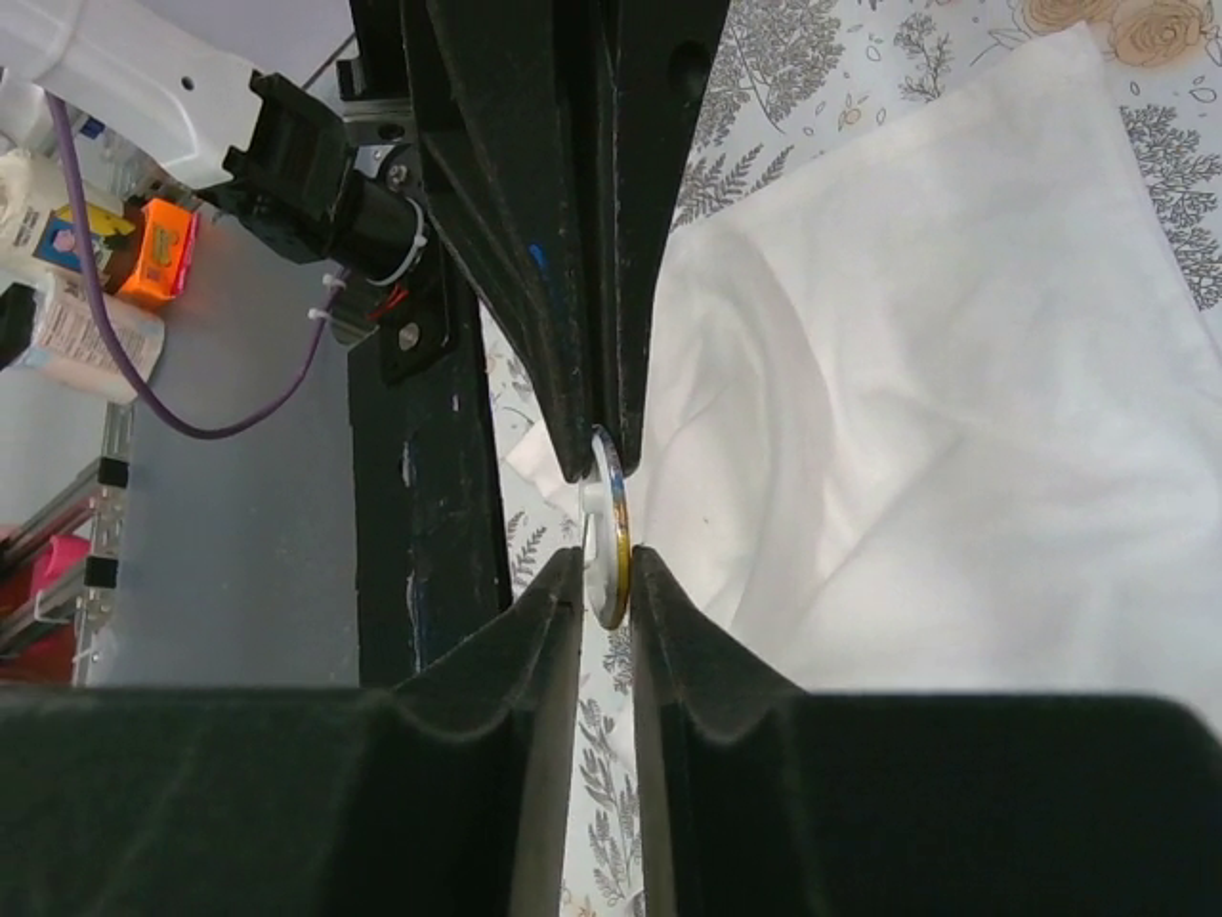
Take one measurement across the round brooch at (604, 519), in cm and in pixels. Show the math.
Real span ≈ 4.0 cm
Edges: (600, 426), (610, 629)
Span in pixels = √((610 - 600)² + (629 - 426)²) = 203 px
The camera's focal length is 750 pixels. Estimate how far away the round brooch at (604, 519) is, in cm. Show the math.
Depth = focal length × real span / span in pixels = 750 × 4.0 / 203 = 14.8 cm
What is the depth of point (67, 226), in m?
0.737
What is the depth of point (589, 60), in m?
0.128
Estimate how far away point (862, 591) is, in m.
0.273
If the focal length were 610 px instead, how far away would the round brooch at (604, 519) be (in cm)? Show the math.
Depth = focal length × real span / span in pixels = 610 × 4.0 / 203 = 12.0 cm
